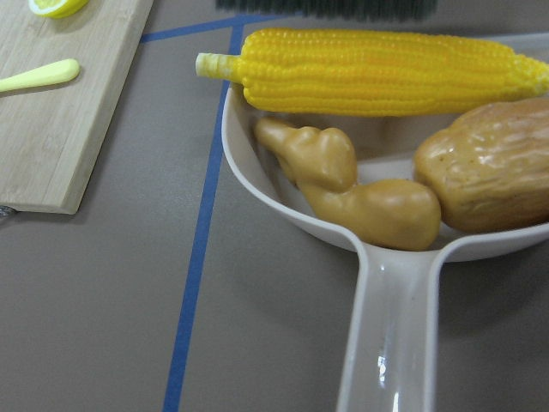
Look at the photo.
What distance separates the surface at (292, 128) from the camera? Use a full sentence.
The range from the camera to the surface at (292, 128) is 9.2in.
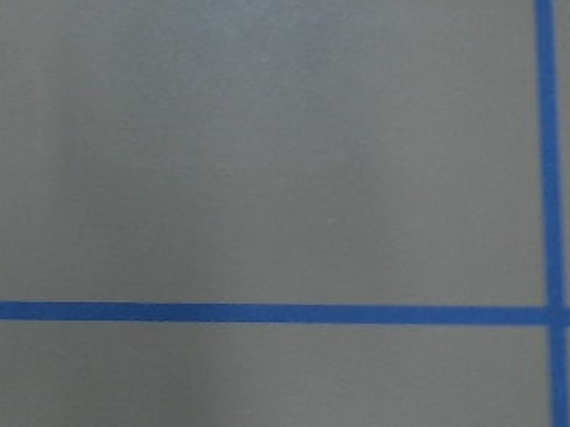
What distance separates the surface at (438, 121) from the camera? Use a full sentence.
The range from the camera to the surface at (438, 121) is 15.3in.
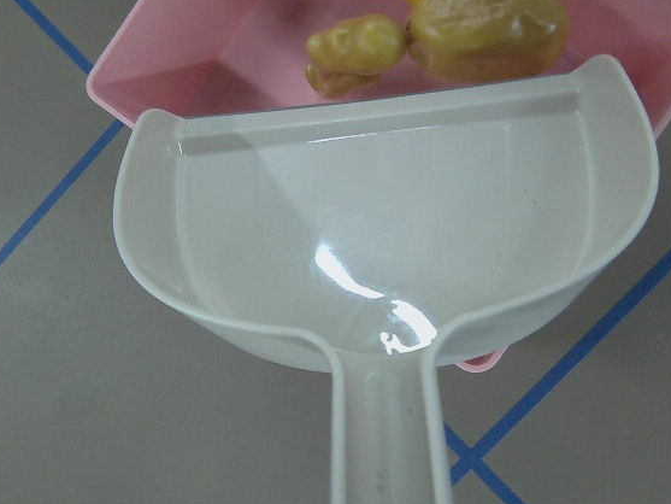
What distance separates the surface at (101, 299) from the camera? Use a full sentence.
The range from the camera to the surface at (101, 299) is 18.9in.
